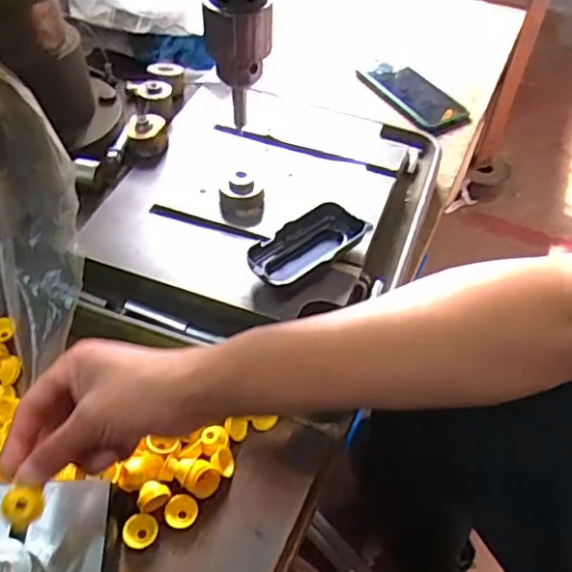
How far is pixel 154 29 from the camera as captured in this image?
2.350 feet

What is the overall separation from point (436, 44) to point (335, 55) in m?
0.214

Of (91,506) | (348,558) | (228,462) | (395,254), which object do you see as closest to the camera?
(91,506)

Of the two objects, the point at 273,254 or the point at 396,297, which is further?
the point at 273,254

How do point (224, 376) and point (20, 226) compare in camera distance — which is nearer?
point (224, 376)

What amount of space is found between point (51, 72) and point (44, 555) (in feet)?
1.337

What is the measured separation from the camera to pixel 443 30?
1.163 meters

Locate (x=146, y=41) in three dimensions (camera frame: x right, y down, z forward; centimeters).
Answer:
(-17.0, -29.7, 72.3)

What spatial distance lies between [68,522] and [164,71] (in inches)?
19.18

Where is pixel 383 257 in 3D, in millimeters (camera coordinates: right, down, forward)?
(97, -28, 591)

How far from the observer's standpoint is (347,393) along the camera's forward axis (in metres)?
0.366

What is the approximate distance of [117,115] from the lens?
62.2 cm

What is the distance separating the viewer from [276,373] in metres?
0.359

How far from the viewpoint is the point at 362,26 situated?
1196 mm

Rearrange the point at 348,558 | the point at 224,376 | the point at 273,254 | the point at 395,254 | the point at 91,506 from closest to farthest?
the point at 224,376 < the point at 91,506 < the point at 273,254 < the point at 395,254 < the point at 348,558

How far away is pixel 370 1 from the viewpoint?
110.9 cm

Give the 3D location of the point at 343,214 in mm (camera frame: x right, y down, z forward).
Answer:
(52, -64, 534)

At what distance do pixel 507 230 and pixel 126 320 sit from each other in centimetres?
91.9

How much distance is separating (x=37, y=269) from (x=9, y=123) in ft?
0.479

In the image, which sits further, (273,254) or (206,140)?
(206,140)

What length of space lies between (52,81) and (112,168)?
0.093 meters

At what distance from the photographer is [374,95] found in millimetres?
804

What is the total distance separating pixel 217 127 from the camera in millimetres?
642
